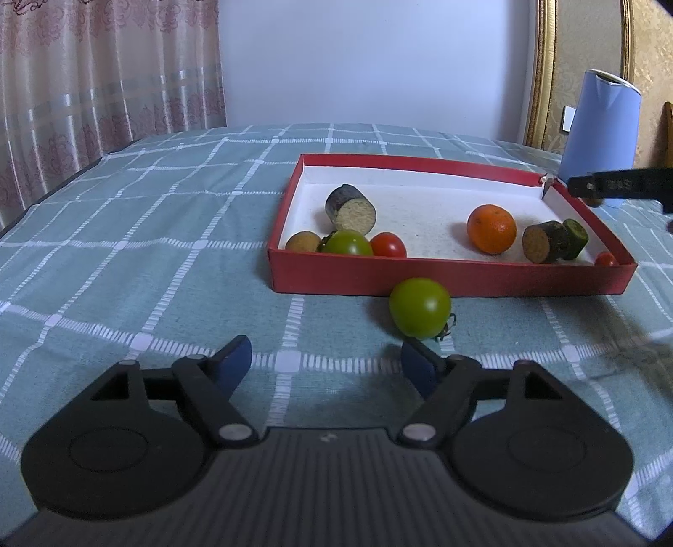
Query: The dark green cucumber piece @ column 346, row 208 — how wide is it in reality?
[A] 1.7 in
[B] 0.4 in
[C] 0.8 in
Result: A
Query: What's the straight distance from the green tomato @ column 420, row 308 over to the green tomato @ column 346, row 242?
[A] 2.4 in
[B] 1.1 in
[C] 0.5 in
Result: A
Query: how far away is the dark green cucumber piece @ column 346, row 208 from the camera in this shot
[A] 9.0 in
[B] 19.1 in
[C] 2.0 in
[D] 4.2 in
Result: A
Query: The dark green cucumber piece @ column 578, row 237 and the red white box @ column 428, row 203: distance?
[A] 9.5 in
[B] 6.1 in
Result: B
